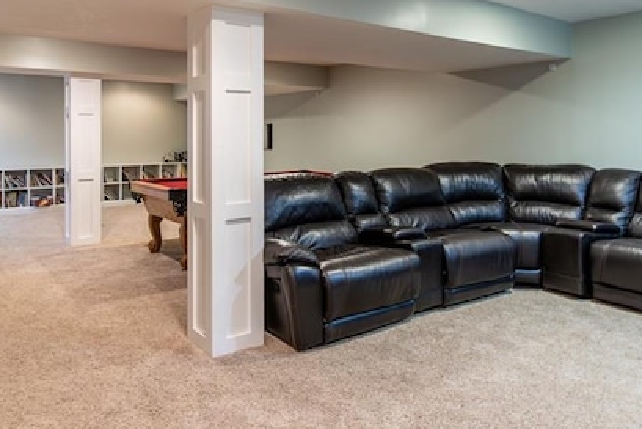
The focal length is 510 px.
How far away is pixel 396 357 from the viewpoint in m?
3.23

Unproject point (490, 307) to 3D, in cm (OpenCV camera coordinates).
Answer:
(132, 72, 426)

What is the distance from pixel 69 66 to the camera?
215 inches

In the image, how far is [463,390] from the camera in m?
2.84

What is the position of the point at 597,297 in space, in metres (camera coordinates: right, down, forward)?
(2.19, 0.65, 4.41)

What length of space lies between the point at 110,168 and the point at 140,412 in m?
8.23

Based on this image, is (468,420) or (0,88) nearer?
(468,420)

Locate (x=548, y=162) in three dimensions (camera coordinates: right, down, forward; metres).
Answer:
(2.46, -0.58, 5.84)

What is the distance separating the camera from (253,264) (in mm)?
3328

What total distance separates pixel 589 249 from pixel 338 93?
5073 mm

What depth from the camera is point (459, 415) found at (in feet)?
8.46

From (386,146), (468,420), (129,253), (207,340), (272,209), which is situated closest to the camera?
(468,420)

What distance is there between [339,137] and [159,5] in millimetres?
5829

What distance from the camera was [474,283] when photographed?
4.30 metres

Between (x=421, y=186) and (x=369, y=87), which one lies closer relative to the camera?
(x=421, y=186)

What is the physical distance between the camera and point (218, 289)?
3.14 metres

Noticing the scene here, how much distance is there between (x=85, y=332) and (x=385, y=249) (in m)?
2.17

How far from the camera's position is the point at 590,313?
13.6ft

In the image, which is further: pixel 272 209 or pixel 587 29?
pixel 587 29

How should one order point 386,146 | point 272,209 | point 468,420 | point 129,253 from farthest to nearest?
point 386,146 → point 129,253 → point 272,209 → point 468,420

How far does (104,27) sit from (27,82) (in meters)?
6.12

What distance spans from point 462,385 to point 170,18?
112 inches

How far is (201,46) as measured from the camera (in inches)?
119
